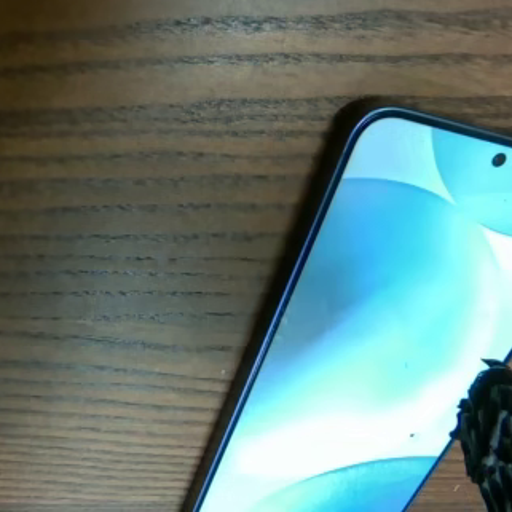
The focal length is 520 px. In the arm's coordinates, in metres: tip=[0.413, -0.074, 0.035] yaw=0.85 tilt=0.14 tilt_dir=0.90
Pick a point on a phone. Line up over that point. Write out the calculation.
Phone: pixel (461, 209)
Going straight down, the gripper lands at: (159, 288)
Error right in the picture ~ 0.072 m
Error up in the picture ~ 0.022 m
Picture right, in the arm's axes = (cos(yaw), sin(yaw)) = (cos(0.85), sin(0.85)) = (0.660, 0.751)
Picture up, in the arm's axes = (-sin(yaw), cos(yaw)) = (-0.751, 0.660)
Move = error right * picture right + error up * picture up = 0.072 * (0.660, 0.751) + 0.022 * (-0.751, 0.660) = (0.031, 0.069) m
New position = tip + move = (0.413, -0.074) + (0.031, 0.069) = (0.444, -0.005) m
Length of the move = sqrt(0.031**2 + 0.069**2) = 0.076 m
Lined up before the move (within 0.02 m)? 0.076 >= 0.02, so no
